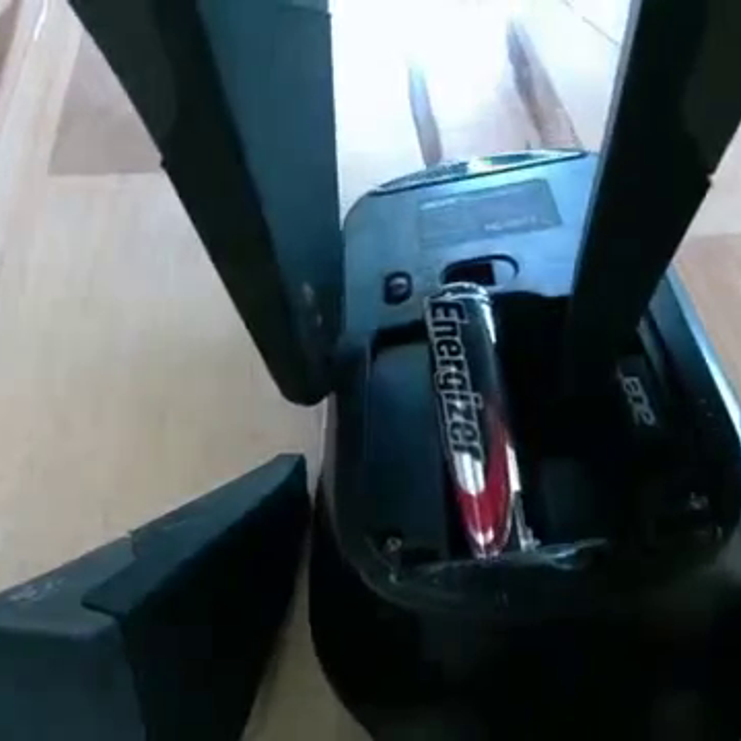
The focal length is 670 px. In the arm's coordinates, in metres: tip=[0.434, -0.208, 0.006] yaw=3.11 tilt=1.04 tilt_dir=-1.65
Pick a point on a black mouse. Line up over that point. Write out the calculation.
Black mouse: pixel (527, 513)
Going straight down, the gripper lands at: (510, 492)
Gap right in the picture ≈ -0.002 m
Gap up in the picture ≈ -0.017 m
Picture right, in the arm's axes = (cos(yaw), sin(yaw)) = (cos(3.11), sin(3.11)) = (-1.000, 0.032)
Picture up, in the arm's axes = (-sin(yaw), cos(yaw)) = (-0.032, -1.000)
Move = gap right * picture right + gap up * picture up = -0.002 * (-1.000, 0.032) + (-0.017) * (-0.032, -1.000) = (0.003, 0.017) m
Target = tip + move = (0.434, -0.208) + (0.003, 0.017) = (0.437, -0.191) m
Distance to move = sqrt(0.003^2 + 0.017^2) = 0.017 m
Lined up before moving (within 0.02 m)? 0.017 < 0.02, so yes
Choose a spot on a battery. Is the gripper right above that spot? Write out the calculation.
Battery: pixel (470, 420)
Going straight down, the gripper lands at: (510, 492)
Gap right in the picture ≈ -0.010 m
Gap up in the picture ≈ -0.006 m, ignoring height (the point only appears above the landing spot because of the viewpoint)
Picture right, in the arm's axes = (cos(yaw), sin(yaw)) = (cos(3.11), sin(3.11)) = (-1.000, 0.032)
Picture up, in the arm's axes = (-sin(yaw), cos(yaw)) = (-0.032, -1.000)
Move = gap right * picture right + gap up * picture up = -0.010 * (-1.000, 0.032) + (-0.006) * (-0.032, -1.000) = (0.010, 0.006) m
Target = tip + move = (0.434, -0.208) + (0.010, 0.006) = (0.444, -0.202) m
Distance to move = sqrt(0.010^2 + 0.006^2) = 0.012 m
Lined up (within 0.02 m)? 0.012 < 0.02, so yes
